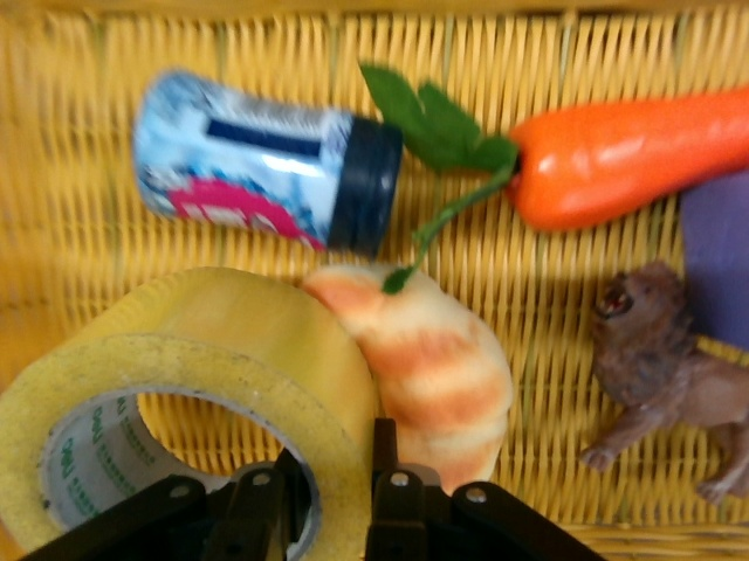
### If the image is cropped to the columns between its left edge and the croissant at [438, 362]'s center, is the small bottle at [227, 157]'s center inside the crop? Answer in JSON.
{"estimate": "yes"}

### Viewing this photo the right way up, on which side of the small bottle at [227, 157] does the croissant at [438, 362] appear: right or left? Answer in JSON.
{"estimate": "right"}

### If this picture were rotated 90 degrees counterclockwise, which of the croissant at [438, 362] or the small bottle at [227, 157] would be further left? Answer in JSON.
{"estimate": "the small bottle"}

